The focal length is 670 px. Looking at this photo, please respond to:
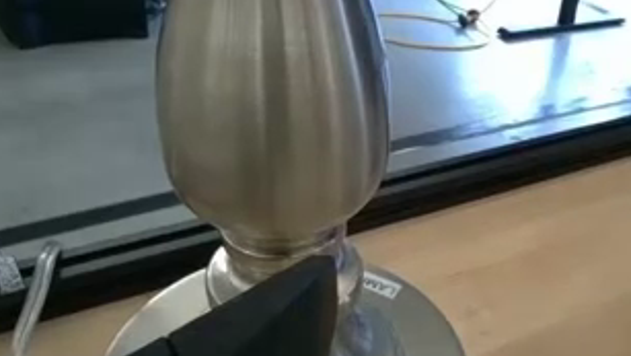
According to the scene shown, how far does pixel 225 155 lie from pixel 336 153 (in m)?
0.025

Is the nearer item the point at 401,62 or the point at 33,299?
the point at 33,299

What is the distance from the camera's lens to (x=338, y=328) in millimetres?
207

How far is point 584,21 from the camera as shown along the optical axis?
3.068 m

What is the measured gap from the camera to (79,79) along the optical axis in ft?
7.770

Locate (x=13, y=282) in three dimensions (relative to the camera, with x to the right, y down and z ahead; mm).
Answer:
(-120, 43, 300)

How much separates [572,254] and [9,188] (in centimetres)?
174.5

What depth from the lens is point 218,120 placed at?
0.153m

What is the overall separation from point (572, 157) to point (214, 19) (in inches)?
12.96

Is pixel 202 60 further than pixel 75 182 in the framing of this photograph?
No

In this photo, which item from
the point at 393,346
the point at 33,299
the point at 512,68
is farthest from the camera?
the point at 512,68

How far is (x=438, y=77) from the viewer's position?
2.525m

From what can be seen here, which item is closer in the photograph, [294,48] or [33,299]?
[294,48]

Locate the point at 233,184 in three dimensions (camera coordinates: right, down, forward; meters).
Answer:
(-0.018, 0.001, 0.160)

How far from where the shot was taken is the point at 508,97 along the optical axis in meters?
2.390

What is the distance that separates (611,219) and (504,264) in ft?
0.281

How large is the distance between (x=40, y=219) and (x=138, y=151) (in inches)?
14.00

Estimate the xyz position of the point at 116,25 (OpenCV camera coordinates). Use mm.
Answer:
(-707, -557, 2612)

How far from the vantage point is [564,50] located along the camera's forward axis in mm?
2794

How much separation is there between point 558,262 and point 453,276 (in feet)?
0.198

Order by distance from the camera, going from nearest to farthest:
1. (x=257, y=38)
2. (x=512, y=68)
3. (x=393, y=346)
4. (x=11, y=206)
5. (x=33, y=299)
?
(x=257, y=38)
(x=393, y=346)
(x=33, y=299)
(x=11, y=206)
(x=512, y=68)

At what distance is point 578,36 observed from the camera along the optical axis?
2.947 m

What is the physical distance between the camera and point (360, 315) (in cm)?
22.2
